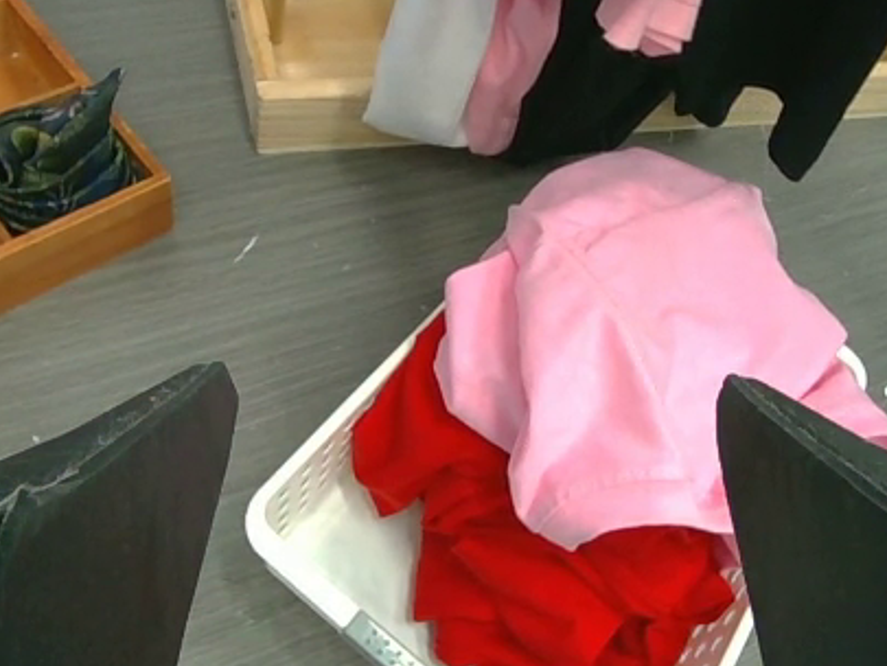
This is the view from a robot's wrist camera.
What is the depth gap between the gripper fingertips and the red cloth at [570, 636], along the approach direction only? Reply in plain English.
Only counting the approach direction, the red cloth is forward of the fingertip plane by 1.8 in.
What is the depth gap between the gripper fingertips and the pink shirt at [634, 285], along the approach direction only? Reply in plain English.
Only counting the approach direction, the pink shirt at [634, 285] is forward of the fingertip plane by 6.0 in.
How far sideways must you move the gripper to be aligned with the red cloth? Reply in plain English.
Seen from the wrist camera, the red cloth is offset from the fingertips by 1.6 in to the right.
Tell me the sideways offset of the pink shirt at [634, 285] relative to the end effector. Reply in plain English.
The left/right gap between the gripper fingers and the pink shirt at [634, 285] measures 2.5 in to the right.
